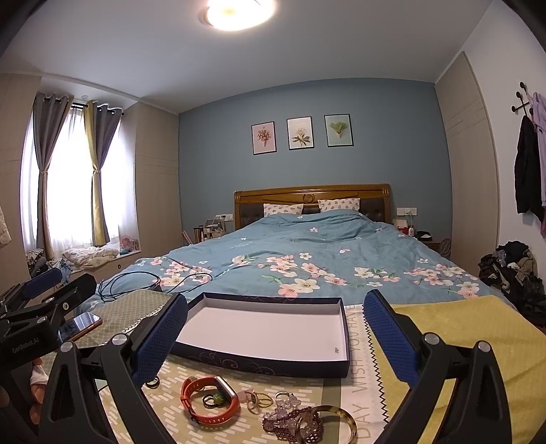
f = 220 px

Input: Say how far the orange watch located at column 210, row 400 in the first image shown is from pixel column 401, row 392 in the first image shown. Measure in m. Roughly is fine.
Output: Roughly 0.2 meters
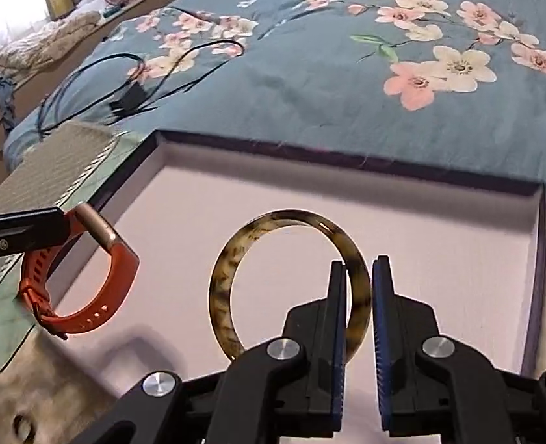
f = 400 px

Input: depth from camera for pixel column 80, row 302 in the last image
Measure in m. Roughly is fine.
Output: Roughly 0.3 meters
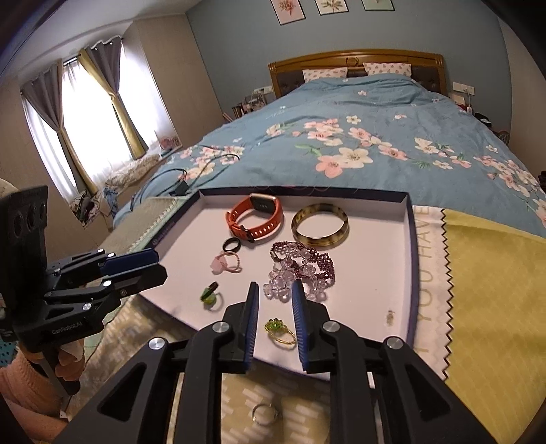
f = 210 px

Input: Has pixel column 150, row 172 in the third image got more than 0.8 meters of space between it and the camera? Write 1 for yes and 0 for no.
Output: 1
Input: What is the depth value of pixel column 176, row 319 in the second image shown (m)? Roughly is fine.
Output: Roughly 0.2 meters
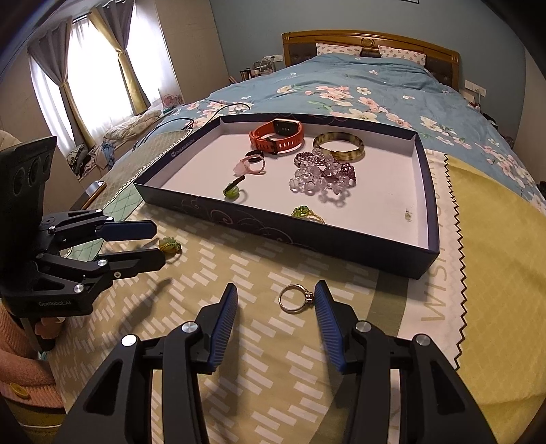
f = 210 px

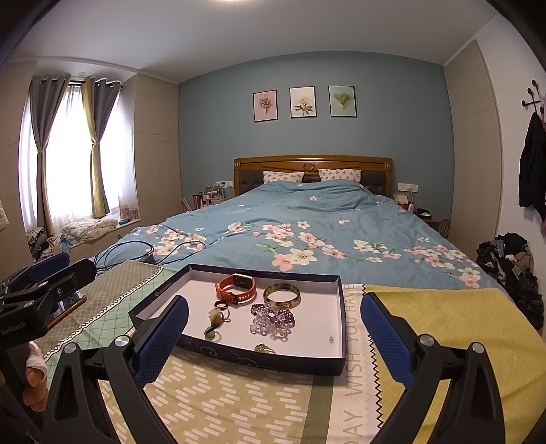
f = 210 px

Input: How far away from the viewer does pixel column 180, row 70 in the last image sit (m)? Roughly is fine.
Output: Roughly 2.2 meters
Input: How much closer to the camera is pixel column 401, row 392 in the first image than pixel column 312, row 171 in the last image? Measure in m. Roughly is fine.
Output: 2.1 meters
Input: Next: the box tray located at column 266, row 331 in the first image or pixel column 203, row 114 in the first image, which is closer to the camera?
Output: The box tray located at column 266, row 331 in the first image
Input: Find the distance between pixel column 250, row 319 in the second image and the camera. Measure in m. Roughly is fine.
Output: Roughly 0.2 meters
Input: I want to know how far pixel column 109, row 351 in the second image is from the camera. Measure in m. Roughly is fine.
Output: Roughly 0.2 meters
